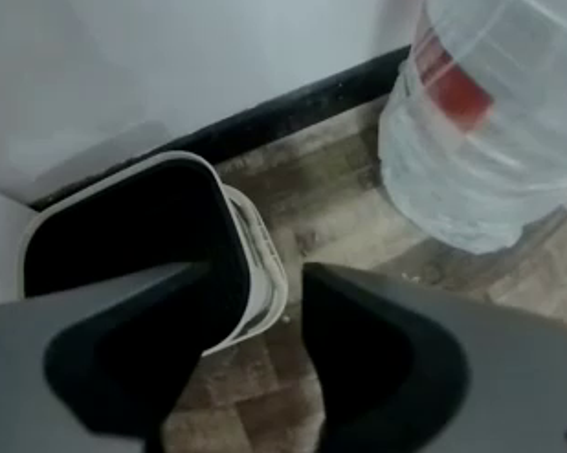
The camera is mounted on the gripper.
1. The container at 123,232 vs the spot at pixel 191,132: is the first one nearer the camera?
yep
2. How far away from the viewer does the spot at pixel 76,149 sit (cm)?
Roughly 30.4 centimeters.
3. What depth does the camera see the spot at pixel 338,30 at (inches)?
The camera is 11.1 inches from the spot at pixel 338,30.
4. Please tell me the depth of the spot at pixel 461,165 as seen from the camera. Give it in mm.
Approximately 250 millimeters.
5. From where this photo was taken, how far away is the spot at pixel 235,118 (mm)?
367 millimeters from the camera.
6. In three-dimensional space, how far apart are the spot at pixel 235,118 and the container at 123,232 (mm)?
I get 215 millimeters.
